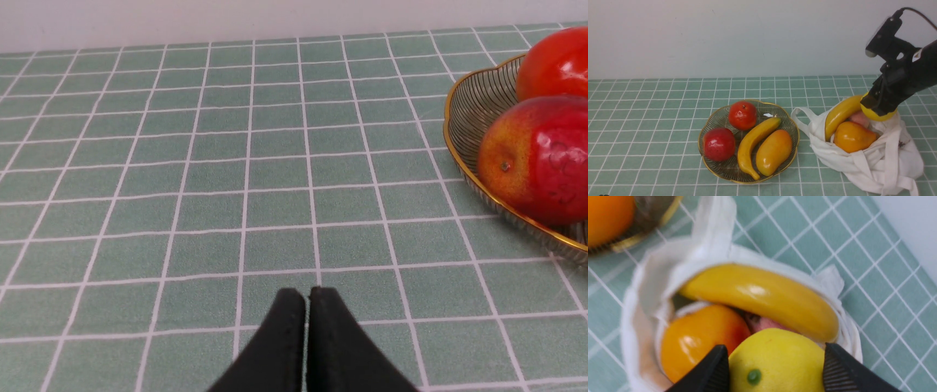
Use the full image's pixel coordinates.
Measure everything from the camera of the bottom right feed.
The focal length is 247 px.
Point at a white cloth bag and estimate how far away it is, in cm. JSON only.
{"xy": [642, 304], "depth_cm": 20.2}
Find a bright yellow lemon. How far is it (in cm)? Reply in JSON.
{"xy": [776, 361], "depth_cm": 10.1}
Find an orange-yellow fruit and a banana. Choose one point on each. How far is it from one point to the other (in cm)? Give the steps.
Orange-yellow fruit: at (699, 337), depth: about 18.8 cm
Banana: at (762, 296), depth: about 18.9 cm
Difference across the image: about 5.7 cm
Depth difference = 18.9 - 18.8 = 0.1 cm
Total distance = sqrt(difference across the image^2 + depth difference^2) = sqrt(5.7^2 + 0.1^2) = 5.7 cm
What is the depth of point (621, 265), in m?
0.25
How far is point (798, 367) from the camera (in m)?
0.10
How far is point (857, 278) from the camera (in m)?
0.33
